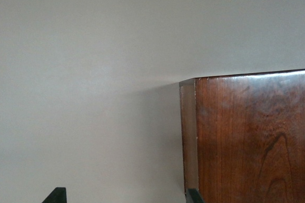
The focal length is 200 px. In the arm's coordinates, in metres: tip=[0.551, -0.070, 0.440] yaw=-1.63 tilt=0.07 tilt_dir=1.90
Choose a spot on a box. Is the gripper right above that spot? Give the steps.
Box: pixel (253, 151)
Spot straight below the gripper: (145, 126)
Offset right in the picture ≈ 0.212 m
Offset up in the picture ≈ -0.025 m
Picture right, in the arm's axes = (cos(yaw), sin(yaw)) = (cos(-1.63), sin(-1.63)) = (-0.059, -0.998)
Picture up, in the arm's axes = (-sin(yaw), cos(yaw)) = (0.998, -0.059)
Move = offset right × picture right + offset up × picture up = 0.212 × (-0.059, -0.998) + (-0.025) × (0.998, -0.059) = (-0.037, -0.210) m
Target = tip + move = (0.551, -0.070) + (-0.037, -0.210) = (0.514, -0.280) m
Distance to move = √((-0.037)² + (-0.210)²) = 0.213 m
Lined up (within 0.02 m)? 0.213 ≥ 0.02, so no
